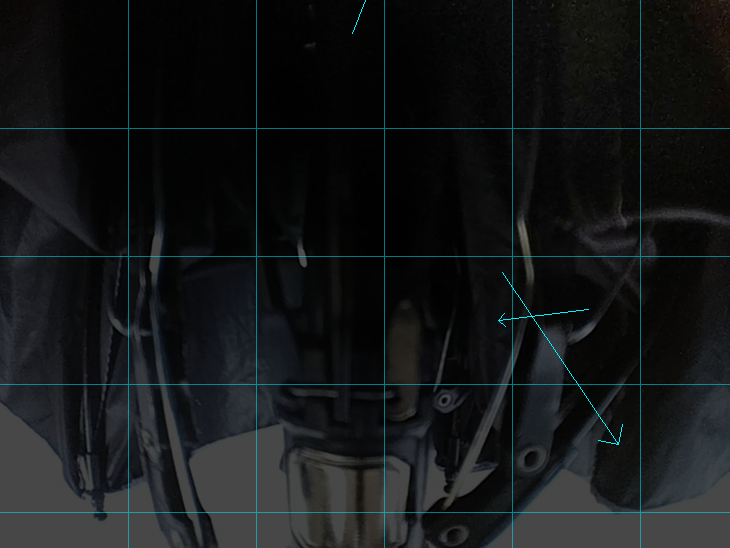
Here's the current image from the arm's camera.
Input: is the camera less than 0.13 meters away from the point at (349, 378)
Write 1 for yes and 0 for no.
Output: 1
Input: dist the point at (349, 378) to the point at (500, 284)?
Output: 0.034 meters
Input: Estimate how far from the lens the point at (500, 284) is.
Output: The depth is 0.077 meters.
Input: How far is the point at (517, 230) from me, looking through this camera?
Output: About 0.076 meters from the camera.
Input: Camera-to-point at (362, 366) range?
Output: Roughly 0.070 meters from the viewpoint.
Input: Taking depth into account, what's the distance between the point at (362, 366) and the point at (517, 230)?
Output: I'd say 0.039 meters.
